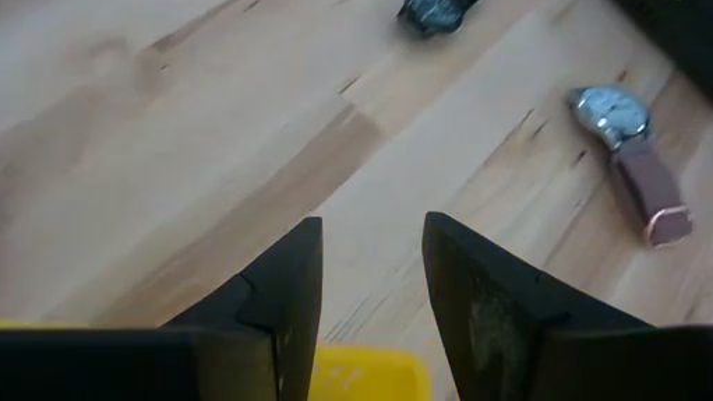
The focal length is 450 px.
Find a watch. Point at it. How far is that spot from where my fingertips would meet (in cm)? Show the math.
Where the fingertips would meet: at (378, 232), depth ≈ 11.0 cm
Watch: at (610, 112), depth ≈ 24.9 cm
Forward = object depth - fingertip depth = 24.9 - 11.0 = 13.9 cm
Right of the fingertips ≈ 14.2 cm
Down from the fingertips ≈ -4.2 cm
Distance = √(forward² + right² + down²) = √(13.9² + 14.2² + (-4.2)²) = 20.3 cm
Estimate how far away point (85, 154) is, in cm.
21.6
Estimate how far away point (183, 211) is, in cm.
21.0
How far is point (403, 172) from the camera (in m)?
0.234
